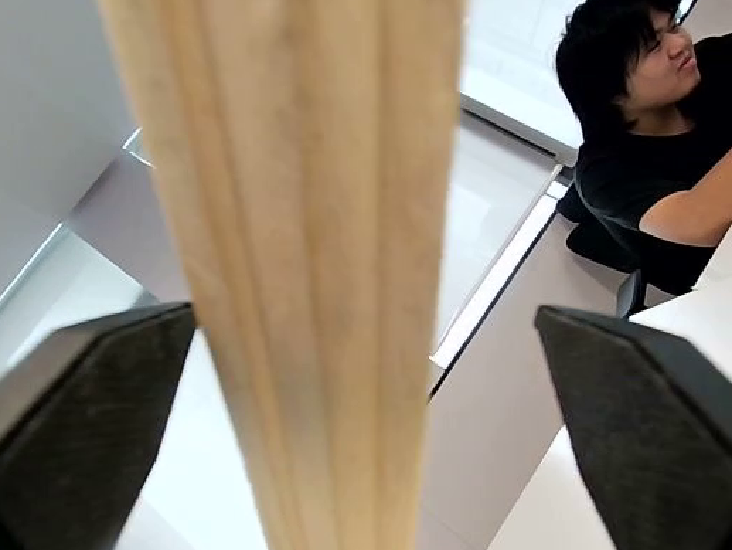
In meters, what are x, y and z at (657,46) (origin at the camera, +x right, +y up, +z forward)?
(0.535, 0.419, 0.828)

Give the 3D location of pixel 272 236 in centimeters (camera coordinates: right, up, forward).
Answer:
(-1.3, 0.6, 6.2)

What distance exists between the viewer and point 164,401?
0.258 feet

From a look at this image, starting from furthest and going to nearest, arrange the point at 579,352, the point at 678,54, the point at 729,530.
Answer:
the point at 678,54 > the point at 579,352 > the point at 729,530

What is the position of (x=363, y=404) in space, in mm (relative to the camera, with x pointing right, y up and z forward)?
(-1, -26, 83)

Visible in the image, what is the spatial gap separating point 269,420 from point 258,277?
0.036 m

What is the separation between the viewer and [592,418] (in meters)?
0.075

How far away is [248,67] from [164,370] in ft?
0.180

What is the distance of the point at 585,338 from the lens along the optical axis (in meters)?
0.076

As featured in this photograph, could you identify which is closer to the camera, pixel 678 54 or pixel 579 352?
pixel 579 352

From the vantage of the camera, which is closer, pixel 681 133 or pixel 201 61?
pixel 201 61

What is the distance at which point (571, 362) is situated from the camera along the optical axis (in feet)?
0.264

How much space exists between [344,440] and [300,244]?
0.047 metres

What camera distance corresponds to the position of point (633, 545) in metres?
0.064

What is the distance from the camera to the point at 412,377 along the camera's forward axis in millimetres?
82

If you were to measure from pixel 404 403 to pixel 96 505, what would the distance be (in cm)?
5.4

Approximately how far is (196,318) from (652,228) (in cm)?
91.8

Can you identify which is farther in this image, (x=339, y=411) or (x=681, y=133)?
(x=681, y=133)

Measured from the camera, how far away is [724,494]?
0.159 feet

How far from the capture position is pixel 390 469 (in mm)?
96

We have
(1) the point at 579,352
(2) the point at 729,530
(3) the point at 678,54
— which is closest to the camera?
(2) the point at 729,530

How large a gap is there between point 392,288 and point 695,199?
0.858 m

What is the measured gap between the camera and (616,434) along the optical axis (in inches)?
2.68
